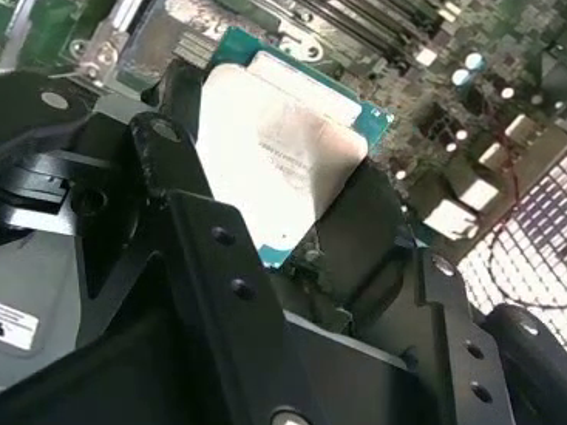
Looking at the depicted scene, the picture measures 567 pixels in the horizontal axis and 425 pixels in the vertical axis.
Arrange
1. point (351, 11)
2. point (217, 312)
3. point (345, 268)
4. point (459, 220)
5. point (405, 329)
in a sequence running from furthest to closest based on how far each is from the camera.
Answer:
1. point (459, 220)
2. point (351, 11)
3. point (345, 268)
4. point (405, 329)
5. point (217, 312)

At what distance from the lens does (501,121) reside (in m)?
0.312

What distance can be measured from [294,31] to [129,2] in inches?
3.03

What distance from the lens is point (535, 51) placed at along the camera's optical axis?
302mm

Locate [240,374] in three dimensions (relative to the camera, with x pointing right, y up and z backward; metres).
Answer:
(-0.005, -0.017, -0.067)

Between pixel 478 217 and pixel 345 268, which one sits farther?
pixel 478 217

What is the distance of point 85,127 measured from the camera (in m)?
0.108

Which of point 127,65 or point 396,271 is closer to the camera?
point 396,271

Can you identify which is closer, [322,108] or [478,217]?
[322,108]

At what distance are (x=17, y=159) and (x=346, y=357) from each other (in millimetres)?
57

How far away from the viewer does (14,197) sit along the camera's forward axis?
9.9cm

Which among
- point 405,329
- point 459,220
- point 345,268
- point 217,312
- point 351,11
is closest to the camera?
point 217,312

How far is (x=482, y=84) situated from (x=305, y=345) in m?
0.254

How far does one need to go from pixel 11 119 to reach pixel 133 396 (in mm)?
49

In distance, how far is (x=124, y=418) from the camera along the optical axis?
2.53 inches

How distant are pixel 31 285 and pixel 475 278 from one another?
20.6 centimetres

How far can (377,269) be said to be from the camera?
0.429 feet

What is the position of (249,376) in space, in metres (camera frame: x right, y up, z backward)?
(-0.004, -0.018, -0.067)

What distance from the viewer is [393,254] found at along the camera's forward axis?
5.05 inches

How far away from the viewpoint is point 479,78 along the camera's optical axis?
306mm

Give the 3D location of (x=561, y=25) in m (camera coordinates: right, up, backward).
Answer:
(0.132, 0.089, -0.296)

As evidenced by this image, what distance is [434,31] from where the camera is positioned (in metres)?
0.273

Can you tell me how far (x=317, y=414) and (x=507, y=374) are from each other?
0.057 m
